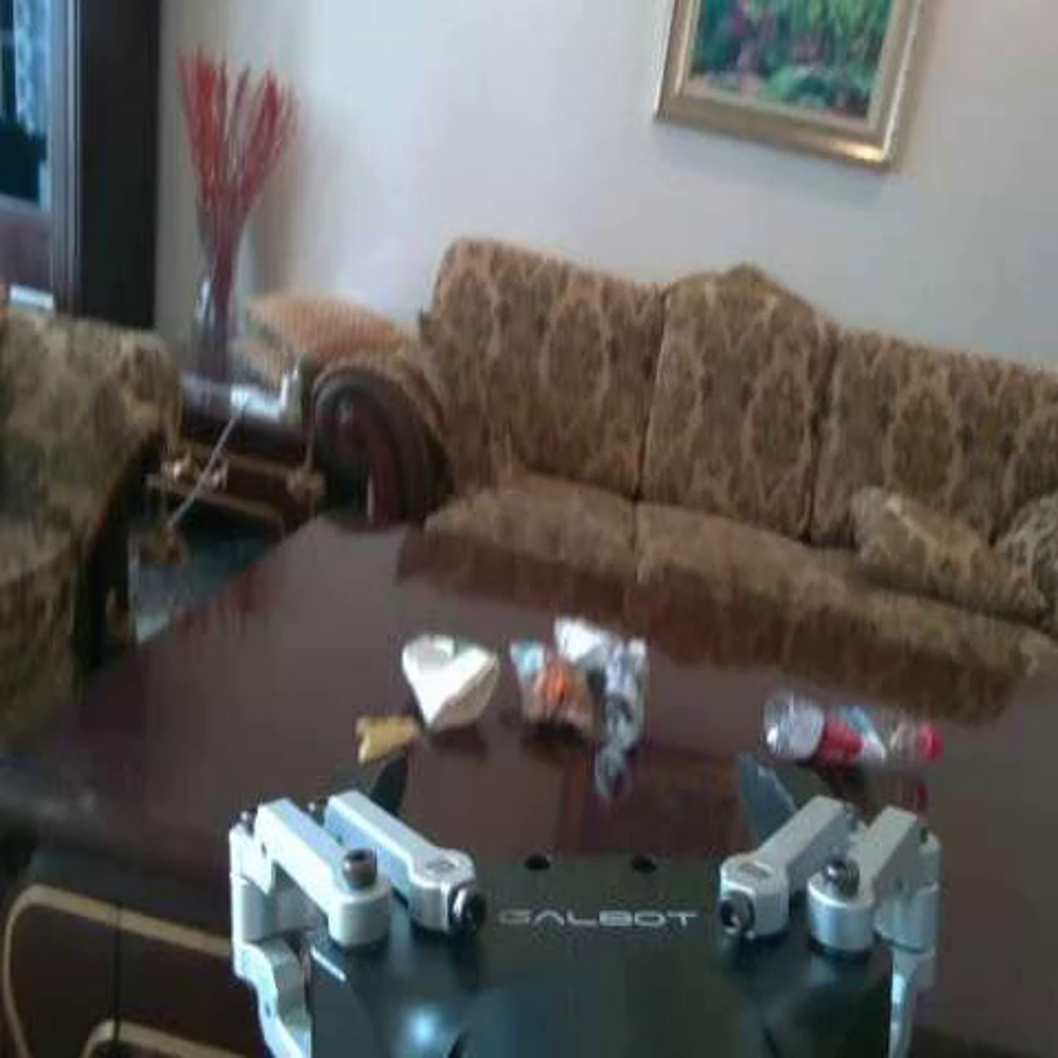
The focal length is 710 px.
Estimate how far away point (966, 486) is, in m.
2.100
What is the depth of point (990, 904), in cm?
65.5
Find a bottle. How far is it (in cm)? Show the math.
Position in the image: (860, 737)
Opposite edges: (765, 720), (938, 753)
Size in pixels = √((938 - 765)² + (753 - 720)²) = 176 px
True size ≈ 20.9 cm
Distance from the camera = focal length × true size / size in pixels = 710 × 20.9 / 176 = 84.3 cm
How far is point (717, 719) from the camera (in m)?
0.864
